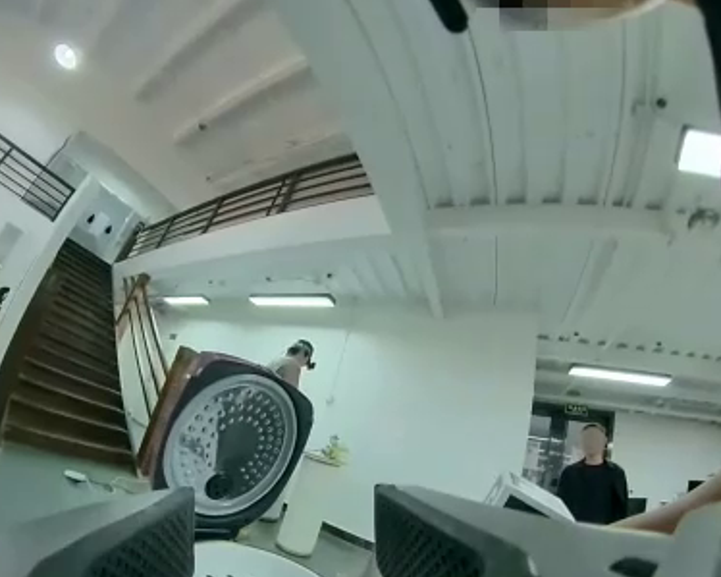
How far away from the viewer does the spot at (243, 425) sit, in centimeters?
38.1 centimeters
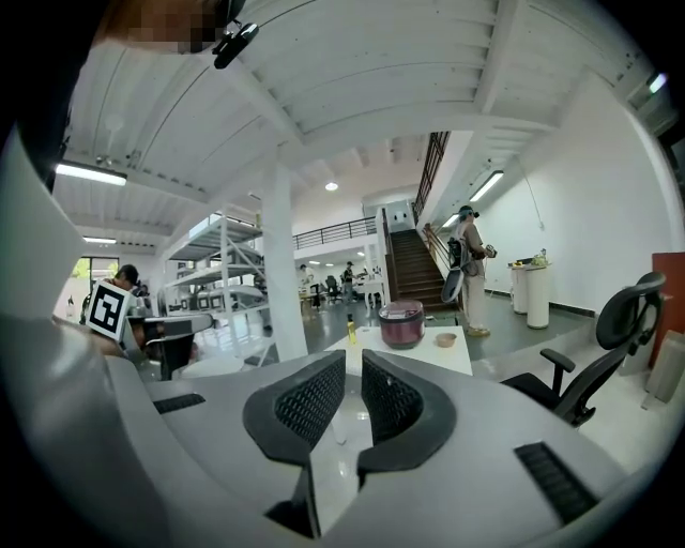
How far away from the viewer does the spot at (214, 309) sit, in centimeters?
144.3 centimeters
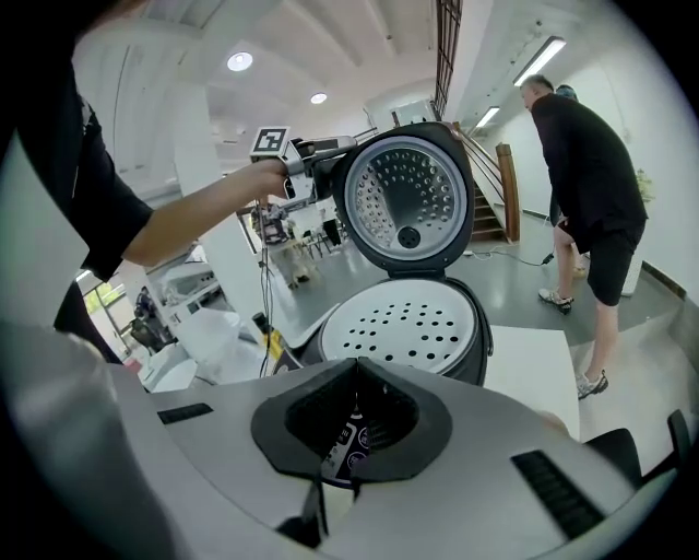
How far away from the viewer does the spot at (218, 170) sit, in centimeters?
81.2 centimeters
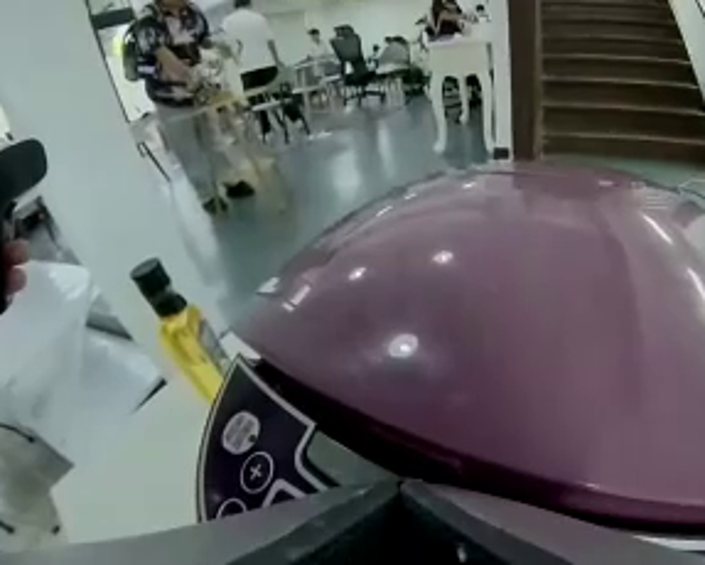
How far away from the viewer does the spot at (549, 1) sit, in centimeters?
260.1 centimeters
